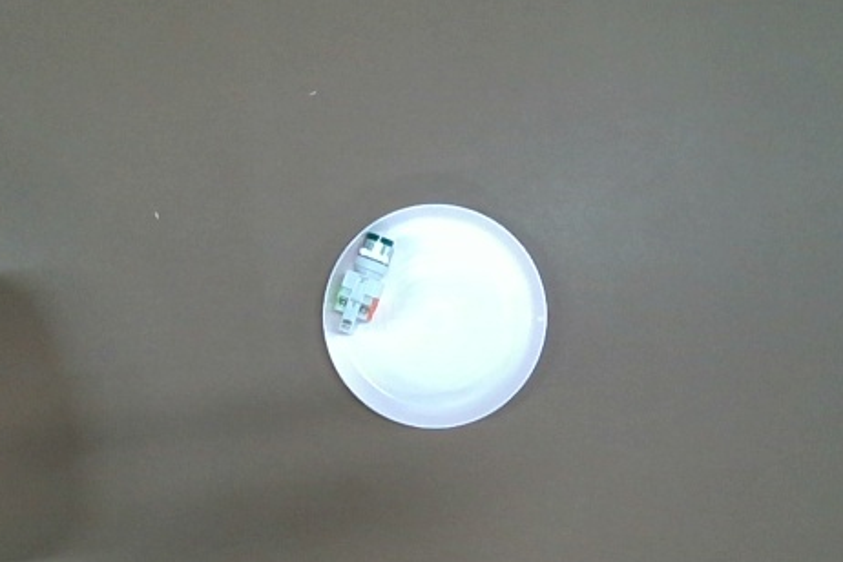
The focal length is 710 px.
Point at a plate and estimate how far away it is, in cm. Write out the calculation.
Position in the image: (451, 343)
Edges: (323, 316), (546, 316)
Apparent size = 546 − 323 = 223 px
Actual size ≈ 18.4 cm
Distance = focal length × actual size / apparent size = 710 × 18.4 / 223 = 58.6 cm
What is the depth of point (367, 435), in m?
0.611
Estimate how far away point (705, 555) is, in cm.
61.1
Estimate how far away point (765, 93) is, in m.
0.573
